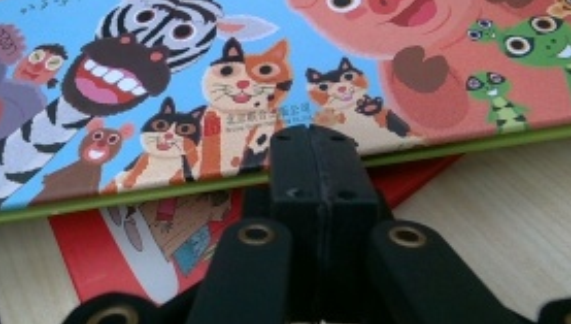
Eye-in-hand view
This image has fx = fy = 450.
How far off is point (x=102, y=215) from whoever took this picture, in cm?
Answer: I'd estimate 13.2 cm.
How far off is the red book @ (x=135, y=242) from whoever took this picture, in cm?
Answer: I'd estimate 12.7 cm.
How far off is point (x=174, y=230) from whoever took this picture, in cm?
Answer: I'd estimate 12.5 cm.
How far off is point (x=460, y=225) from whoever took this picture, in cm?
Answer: I'd estimate 12.8 cm.
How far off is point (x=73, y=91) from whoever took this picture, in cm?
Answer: I'd estimate 13.0 cm.
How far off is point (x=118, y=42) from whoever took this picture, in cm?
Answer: I'd estimate 14.3 cm.
